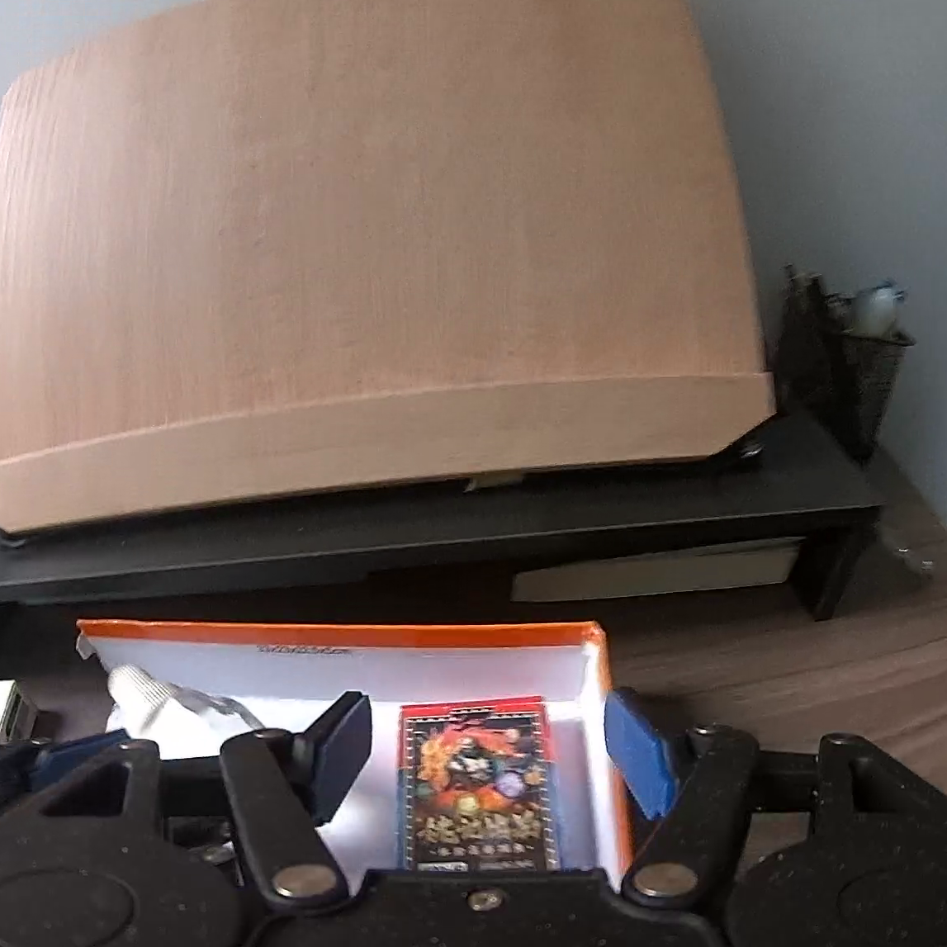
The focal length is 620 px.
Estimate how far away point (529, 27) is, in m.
0.207
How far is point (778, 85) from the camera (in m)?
0.268
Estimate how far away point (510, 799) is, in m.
0.200
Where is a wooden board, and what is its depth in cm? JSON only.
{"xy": [337, 194], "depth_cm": 21.9}
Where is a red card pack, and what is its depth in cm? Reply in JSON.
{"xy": [474, 764], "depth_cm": 21.0}
